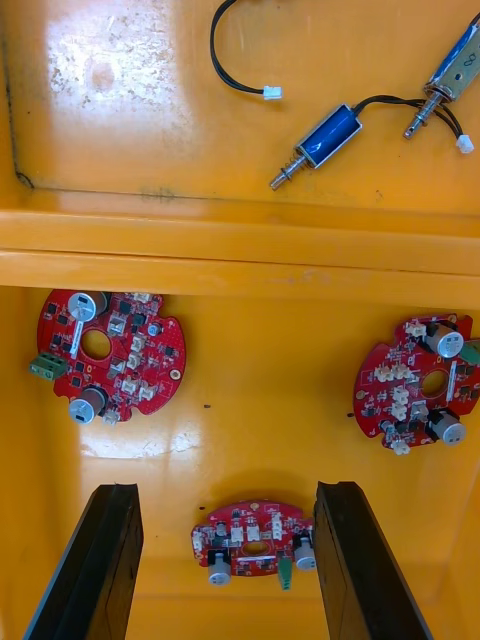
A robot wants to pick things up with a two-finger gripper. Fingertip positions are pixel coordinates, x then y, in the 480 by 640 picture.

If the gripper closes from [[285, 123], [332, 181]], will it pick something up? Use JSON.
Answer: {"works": true}

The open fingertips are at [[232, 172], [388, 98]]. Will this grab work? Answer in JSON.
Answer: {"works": true}

